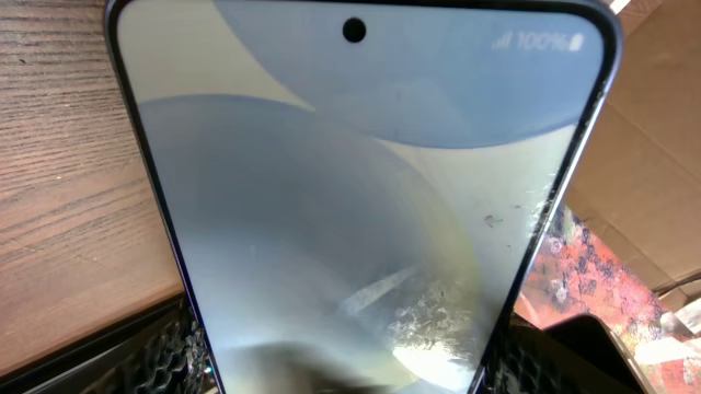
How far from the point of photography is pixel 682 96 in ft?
2.127

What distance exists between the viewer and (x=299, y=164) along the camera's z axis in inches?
2.50

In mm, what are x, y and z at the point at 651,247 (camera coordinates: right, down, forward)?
(644, 108, 757)

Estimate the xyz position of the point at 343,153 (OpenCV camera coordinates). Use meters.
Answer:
(-0.001, -0.008, 0.062)

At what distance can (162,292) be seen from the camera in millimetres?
318

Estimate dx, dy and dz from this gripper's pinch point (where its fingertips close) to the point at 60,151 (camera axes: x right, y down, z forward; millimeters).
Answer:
(-120, -53, 52)

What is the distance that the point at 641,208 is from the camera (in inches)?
29.42

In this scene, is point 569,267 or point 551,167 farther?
point 569,267

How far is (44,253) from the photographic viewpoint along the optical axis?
188mm

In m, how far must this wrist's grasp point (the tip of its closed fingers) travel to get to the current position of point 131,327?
0.311

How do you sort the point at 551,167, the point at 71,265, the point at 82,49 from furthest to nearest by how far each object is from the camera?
the point at 71,265 → the point at 82,49 → the point at 551,167

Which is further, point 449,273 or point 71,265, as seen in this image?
point 71,265

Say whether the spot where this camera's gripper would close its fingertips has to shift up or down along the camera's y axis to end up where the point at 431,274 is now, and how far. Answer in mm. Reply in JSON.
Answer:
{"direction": "up", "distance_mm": 18}

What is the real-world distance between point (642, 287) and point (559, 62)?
0.999 meters

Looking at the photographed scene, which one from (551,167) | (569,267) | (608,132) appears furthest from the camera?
(569,267)

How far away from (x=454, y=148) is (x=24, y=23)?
132 mm

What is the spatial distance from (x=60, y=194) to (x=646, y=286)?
3.363ft

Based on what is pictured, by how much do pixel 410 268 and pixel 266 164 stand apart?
0.036 meters

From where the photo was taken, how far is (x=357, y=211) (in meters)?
0.068

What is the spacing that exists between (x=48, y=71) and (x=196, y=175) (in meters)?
0.101

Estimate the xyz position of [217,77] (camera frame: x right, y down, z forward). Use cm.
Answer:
(-2.1, -1.9, 5.6)

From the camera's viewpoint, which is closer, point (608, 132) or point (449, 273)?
point (449, 273)

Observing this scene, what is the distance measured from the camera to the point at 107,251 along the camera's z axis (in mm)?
220

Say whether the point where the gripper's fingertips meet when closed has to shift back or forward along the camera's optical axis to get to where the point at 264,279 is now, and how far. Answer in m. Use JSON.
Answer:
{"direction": "back", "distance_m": 0.017}

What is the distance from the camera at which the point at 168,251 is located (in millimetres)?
265

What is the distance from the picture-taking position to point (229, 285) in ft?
0.259
